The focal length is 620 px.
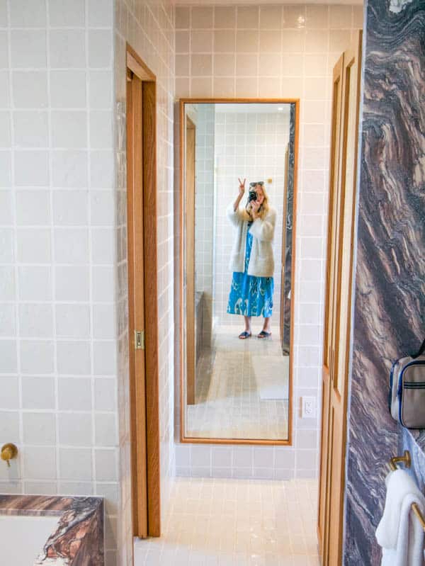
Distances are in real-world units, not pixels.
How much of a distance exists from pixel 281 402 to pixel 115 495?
1621 mm

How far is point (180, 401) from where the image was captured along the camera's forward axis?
334 cm

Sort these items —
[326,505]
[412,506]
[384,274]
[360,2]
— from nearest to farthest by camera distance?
[412,506], [384,274], [326,505], [360,2]

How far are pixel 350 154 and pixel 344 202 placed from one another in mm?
191

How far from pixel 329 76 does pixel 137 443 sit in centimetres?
200

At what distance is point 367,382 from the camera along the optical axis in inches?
79.1

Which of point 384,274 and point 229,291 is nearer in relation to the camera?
point 384,274

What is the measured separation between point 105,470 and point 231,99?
6.47 ft

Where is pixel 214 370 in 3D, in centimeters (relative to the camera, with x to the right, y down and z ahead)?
(1, 48, 339)

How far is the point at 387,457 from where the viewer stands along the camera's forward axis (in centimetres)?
204

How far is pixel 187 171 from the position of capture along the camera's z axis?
3.21 m

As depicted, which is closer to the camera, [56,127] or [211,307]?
[56,127]

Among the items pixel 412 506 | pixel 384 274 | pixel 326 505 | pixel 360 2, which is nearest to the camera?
pixel 412 506

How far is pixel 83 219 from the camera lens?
181 centimetres

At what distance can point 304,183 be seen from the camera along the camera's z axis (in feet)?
10.4

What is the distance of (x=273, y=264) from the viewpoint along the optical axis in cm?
327

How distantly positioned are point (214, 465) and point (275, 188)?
1.54 metres

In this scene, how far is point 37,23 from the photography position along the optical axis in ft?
5.73

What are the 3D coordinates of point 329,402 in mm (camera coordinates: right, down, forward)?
(463, 473, 2463)

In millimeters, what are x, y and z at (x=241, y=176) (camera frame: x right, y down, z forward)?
(148, -552, 3199)

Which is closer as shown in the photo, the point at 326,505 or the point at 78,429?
the point at 78,429

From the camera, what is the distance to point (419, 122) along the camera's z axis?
6.26ft

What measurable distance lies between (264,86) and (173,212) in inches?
31.0
